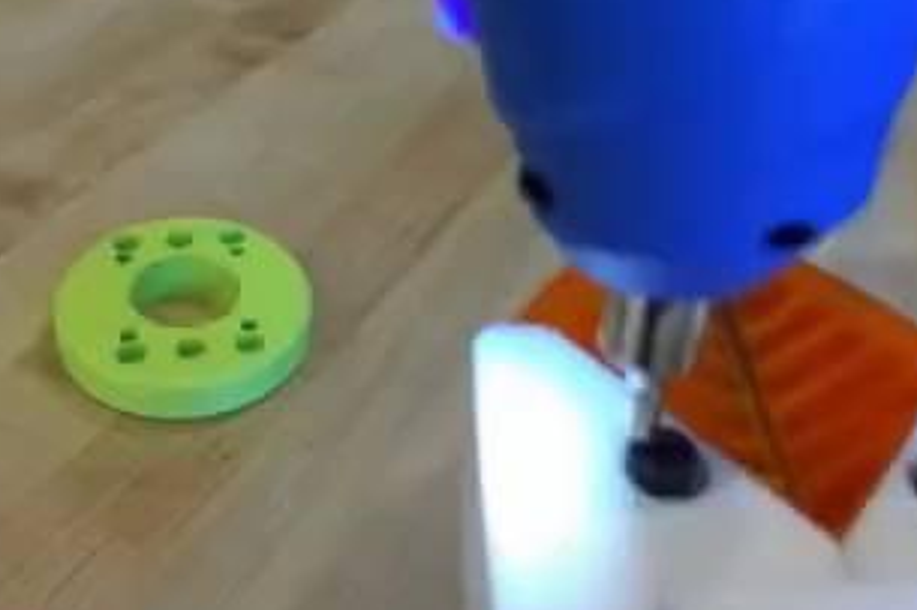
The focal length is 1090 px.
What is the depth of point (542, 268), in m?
0.446
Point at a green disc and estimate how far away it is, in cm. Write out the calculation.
Pixel: (181, 305)
Endpoints: (55, 318), (311, 318)
Span in pixels = 311 − 55 = 256 px
True span ≈ 8.6 cm
Distance from the camera = focal length × true span / span in pixels = 1090 × 8.6 / 256 = 36.6 cm
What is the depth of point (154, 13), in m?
0.583
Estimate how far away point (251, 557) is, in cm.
32.4
